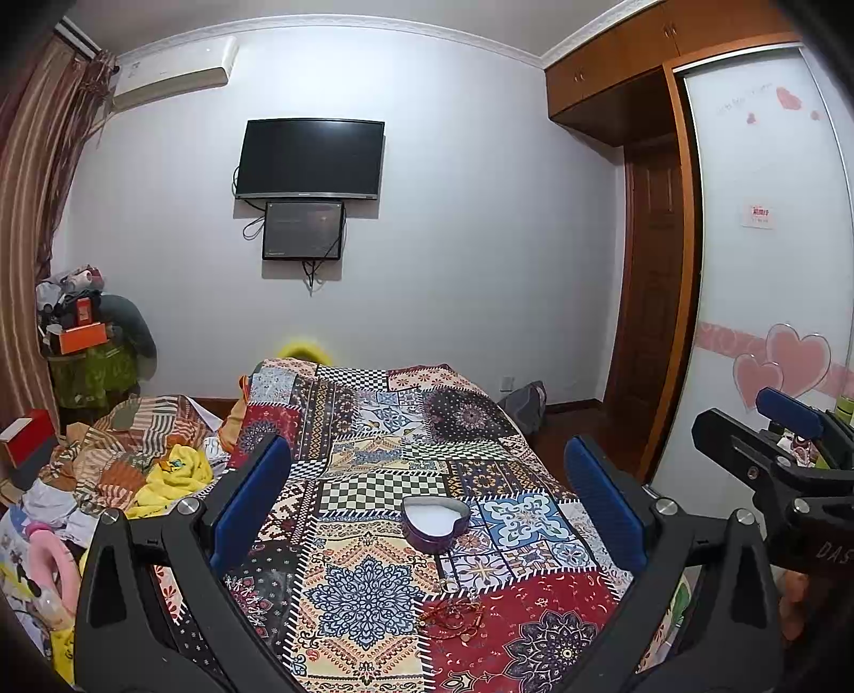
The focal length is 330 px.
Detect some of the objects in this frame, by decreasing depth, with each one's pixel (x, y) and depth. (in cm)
- gray backpack: [526, 405], 174.8 cm
- small black monitor: [293, 230], 140.8 cm
- black wall-mounted television: [284, 158], 129.8 cm
- yellow cloth: [187, 470], 53.8 cm
- purple heart-shaped box: [431, 524], 39.7 cm
- red beaded necklace: [461, 617], 25.3 cm

